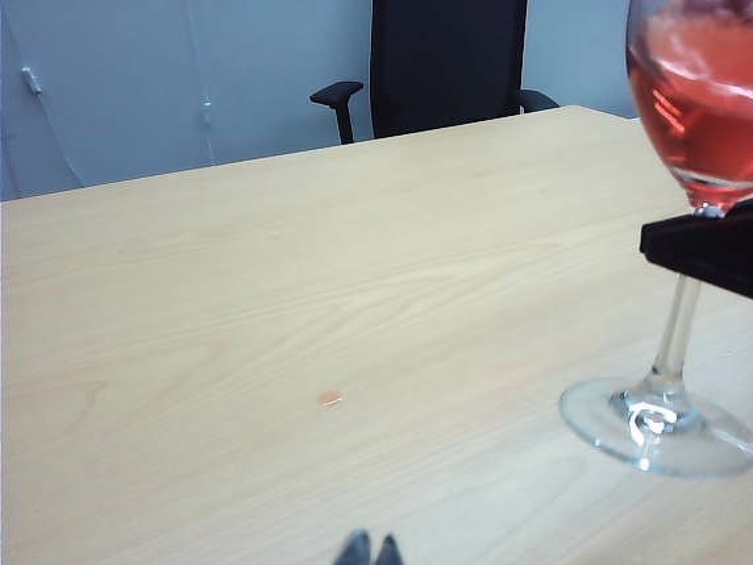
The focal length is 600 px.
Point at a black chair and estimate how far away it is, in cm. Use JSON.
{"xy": [449, 59], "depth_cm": 172.1}
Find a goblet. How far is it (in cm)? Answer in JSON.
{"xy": [729, 116], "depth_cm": 16.8}
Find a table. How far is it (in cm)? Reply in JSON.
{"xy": [263, 290], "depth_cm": 44.8}
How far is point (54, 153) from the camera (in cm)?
157.2
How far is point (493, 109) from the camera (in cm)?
173.7
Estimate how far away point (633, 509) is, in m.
0.28
